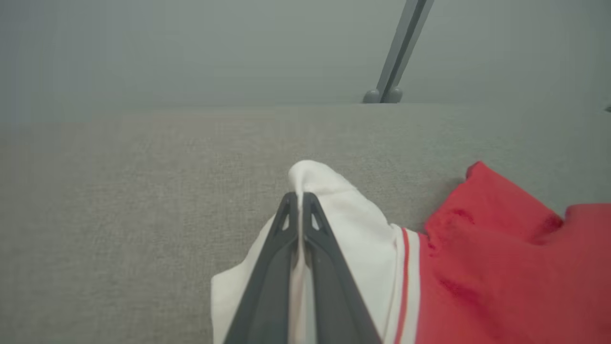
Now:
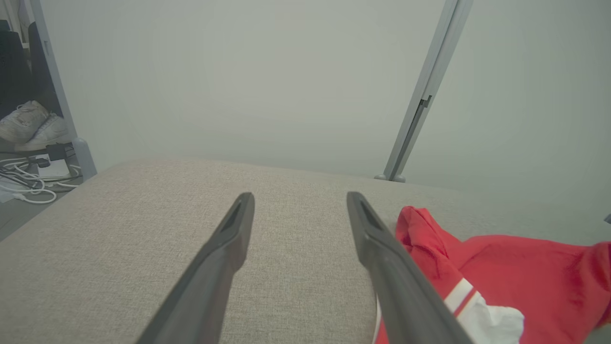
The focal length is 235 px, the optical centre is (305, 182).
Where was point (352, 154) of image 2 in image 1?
[336, 66]
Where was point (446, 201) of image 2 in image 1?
[491, 129]
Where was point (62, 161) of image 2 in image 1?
out of view
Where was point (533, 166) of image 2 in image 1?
[550, 58]
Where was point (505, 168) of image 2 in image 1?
[519, 63]
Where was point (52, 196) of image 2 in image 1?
out of view
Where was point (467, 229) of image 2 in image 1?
[538, 175]
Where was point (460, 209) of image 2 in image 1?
[513, 140]
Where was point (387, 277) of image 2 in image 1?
on the gripper
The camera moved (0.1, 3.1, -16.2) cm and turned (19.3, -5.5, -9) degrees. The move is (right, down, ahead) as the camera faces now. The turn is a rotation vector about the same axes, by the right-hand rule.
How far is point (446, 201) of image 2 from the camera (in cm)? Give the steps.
In image 1: (491, 129)
Lens distortion: small
Without the rotation = (491, 129) rotated by (-19.3, 5.5, 9) degrees = (532, 242)
Disparity in x = 532 - 446 = 86 px
Pixels from centre = 532 - 305 = 227 px
Depth = (focal length * move right - pixels from centre * move ahead) / disparity = (235 * 0.1 - 227 * (-16.2)) / 86 = (23.5 - (-3677.4)) / 86 = 3700.9 / 86 = 43.0 cm
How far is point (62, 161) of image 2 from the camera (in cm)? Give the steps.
In image 1: out of view, so can't triangulate
Depth by eye ≈ 96.9 cm
